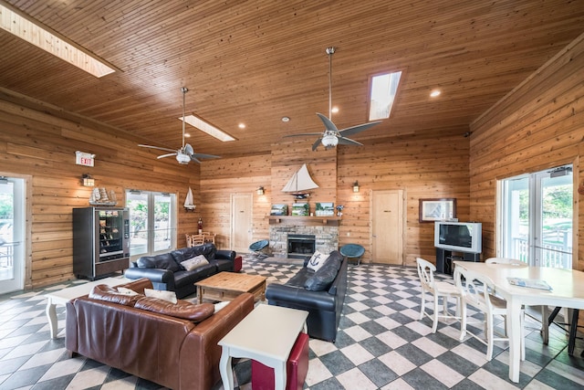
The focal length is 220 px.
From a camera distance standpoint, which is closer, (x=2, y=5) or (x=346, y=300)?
(x=2, y=5)

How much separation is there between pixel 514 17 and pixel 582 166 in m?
1.92

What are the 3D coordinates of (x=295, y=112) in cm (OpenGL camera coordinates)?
(7, 172, -460)

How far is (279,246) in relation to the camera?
6.74m

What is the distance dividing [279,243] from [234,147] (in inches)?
132

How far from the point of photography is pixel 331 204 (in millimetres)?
6336

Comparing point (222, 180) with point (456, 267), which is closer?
point (456, 267)

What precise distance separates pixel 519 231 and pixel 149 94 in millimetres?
7126

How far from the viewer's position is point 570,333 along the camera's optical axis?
2.34 m

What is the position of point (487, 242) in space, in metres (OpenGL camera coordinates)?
(4.13, -1.00, -4.65)

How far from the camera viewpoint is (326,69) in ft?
10.5

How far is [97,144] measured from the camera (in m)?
5.15

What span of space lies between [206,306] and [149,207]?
19.2 feet

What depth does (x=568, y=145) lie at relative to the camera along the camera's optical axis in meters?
2.80

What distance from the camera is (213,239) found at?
311 inches

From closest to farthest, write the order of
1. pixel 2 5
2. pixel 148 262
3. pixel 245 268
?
pixel 2 5
pixel 148 262
pixel 245 268

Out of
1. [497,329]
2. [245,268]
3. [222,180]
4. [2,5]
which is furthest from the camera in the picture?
[222,180]

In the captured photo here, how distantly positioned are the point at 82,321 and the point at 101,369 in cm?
49

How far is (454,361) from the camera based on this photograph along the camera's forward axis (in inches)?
88.4

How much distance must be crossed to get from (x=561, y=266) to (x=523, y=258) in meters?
0.82

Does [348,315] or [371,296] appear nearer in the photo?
[348,315]

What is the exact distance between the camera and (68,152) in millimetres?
4645

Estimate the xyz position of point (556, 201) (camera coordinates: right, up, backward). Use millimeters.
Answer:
(3827, -93, -3191)
